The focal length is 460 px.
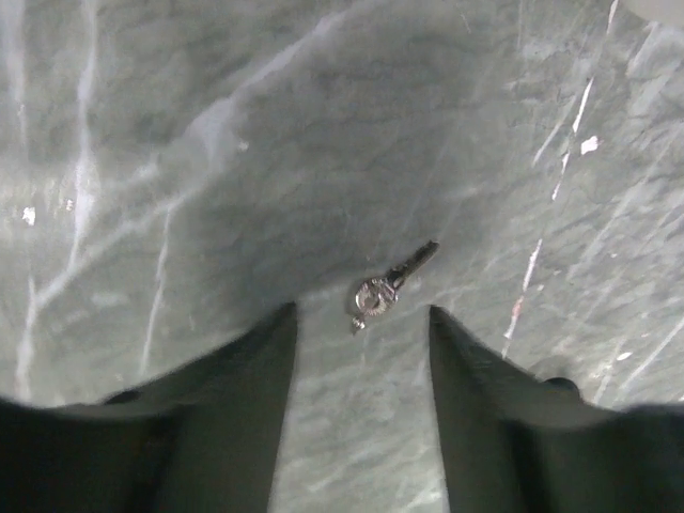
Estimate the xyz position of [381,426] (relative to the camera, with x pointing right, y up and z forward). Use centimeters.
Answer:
(1.8, -7.6, 20.5)

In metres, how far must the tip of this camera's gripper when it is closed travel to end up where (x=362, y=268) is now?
0.015

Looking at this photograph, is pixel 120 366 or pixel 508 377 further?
pixel 120 366

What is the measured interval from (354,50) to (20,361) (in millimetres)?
125

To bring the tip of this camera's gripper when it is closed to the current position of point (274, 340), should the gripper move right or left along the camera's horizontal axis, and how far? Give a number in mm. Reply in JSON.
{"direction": "left", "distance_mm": 23}

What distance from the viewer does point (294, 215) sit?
5.31 inches

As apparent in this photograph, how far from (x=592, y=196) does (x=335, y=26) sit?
11.4 cm

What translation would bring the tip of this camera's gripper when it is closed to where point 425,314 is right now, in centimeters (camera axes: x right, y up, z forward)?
(2.5, -0.4, 2.4)

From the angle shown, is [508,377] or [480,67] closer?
[508,377]

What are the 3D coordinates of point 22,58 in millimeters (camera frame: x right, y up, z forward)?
(-64, 40, 98)

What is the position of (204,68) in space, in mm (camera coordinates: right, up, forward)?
(-31, 43, 108)

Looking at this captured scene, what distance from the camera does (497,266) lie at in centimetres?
17.0

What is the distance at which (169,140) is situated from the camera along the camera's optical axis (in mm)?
115

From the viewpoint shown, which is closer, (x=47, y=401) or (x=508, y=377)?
(x=508, y=377)

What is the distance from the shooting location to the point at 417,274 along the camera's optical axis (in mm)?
161

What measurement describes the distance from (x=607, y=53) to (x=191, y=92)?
120mm

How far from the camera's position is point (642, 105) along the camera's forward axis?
0.486 feet

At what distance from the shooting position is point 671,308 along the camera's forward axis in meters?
0.225

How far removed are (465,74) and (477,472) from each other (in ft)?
0.333

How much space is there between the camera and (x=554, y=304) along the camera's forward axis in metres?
0.193

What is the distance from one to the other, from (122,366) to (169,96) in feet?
0.277

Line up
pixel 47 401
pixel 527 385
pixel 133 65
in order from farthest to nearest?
pixel 47 401
pixel 133 65
pixel 527 385

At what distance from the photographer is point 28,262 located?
12.1 cm

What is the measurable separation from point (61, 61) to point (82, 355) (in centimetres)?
8.2

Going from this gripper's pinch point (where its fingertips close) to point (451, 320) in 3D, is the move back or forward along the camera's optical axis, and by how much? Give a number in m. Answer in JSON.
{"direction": "back", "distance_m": 0.025}

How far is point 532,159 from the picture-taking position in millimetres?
148

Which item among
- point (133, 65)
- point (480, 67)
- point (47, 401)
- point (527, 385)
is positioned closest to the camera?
point (527, 385)
